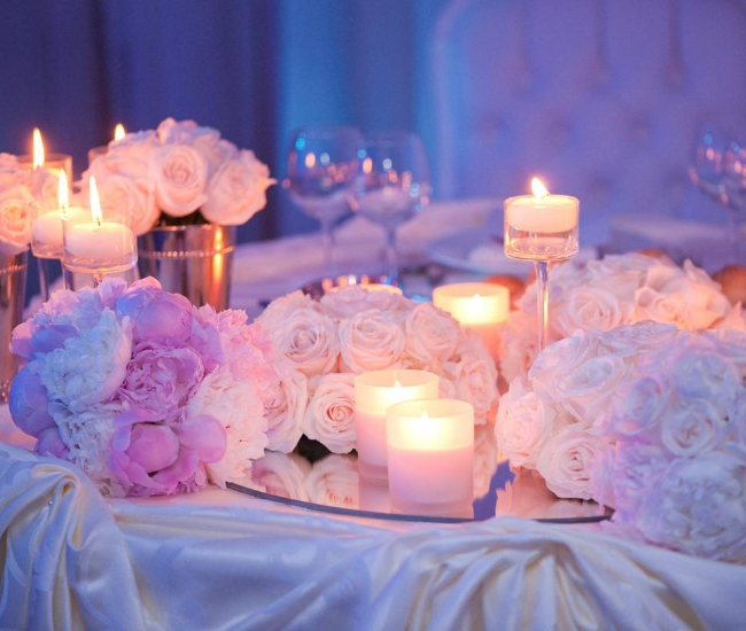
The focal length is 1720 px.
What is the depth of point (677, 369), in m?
1.37
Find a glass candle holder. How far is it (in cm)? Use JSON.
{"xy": [541, 240], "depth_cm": 161.3}
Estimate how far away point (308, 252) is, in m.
2.66
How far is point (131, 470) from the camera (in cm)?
147.1
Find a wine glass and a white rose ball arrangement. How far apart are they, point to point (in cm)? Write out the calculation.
Wine glass: at (391, 186), depth ≈ 228.4 cm
White rose ball arrangement: at (616, 303), depth ≈ 175.4 cm
Offset across the image ≈ 27.4 cm
Depth offset = 228.4 - 175.4 = 53.0 cm
Distance = √(offset across the image² + depth offset²) = √(27.4² + 53.0²) = 59.7 cm
